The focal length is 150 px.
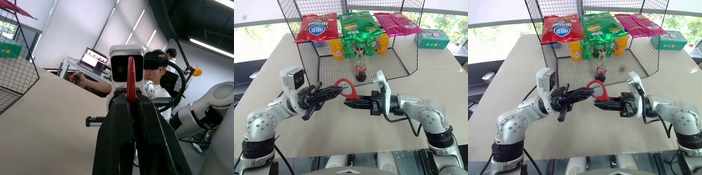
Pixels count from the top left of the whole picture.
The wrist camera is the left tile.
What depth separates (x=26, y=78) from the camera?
1.735ft

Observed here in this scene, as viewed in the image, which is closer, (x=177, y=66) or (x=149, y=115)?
(x=149, y=115)

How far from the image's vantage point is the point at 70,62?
4.712ft

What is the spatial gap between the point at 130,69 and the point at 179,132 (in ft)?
1.074

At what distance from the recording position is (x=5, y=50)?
1.931 feet

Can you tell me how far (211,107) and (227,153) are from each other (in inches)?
3.61

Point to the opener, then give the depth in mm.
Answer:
(131, 78), 88 mm

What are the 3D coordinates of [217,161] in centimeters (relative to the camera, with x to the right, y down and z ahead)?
(20.4, 15.1, 29.3)

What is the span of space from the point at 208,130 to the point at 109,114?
13.49 inches

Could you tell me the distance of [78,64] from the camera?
145.6 centimetres

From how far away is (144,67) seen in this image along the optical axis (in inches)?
7.24

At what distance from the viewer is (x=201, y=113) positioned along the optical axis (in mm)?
324

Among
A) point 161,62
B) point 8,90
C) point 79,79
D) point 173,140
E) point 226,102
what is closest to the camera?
point 173,140

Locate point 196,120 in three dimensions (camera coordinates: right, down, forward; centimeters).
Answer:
(18.2, 7.6, 33.0)

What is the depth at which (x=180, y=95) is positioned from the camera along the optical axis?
0.680 ft

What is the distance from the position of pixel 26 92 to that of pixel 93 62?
1.267 metres

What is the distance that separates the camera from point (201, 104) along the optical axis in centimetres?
32.8

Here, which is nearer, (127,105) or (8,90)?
(127,105)
